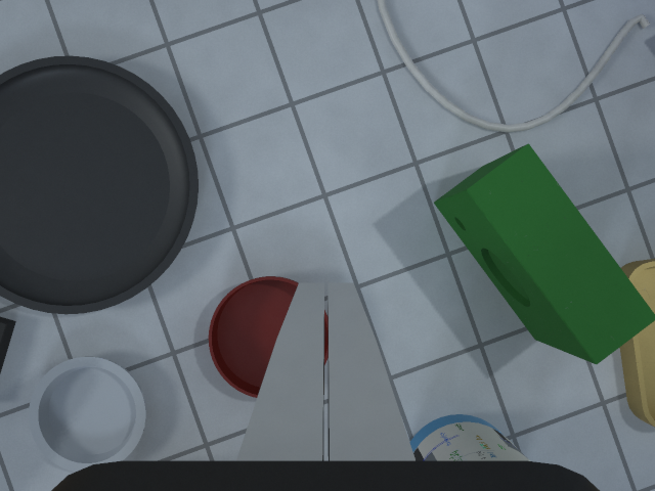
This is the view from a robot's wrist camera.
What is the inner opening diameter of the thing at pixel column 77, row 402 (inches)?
2
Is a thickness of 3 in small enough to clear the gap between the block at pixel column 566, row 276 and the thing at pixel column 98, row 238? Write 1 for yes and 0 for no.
1
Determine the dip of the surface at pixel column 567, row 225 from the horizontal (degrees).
0
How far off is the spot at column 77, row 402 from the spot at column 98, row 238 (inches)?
3
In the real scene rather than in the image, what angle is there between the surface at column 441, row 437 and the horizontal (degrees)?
90
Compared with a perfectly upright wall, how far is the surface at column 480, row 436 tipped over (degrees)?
0
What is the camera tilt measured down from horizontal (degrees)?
89
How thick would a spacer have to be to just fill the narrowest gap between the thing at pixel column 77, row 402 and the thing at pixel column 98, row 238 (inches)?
1
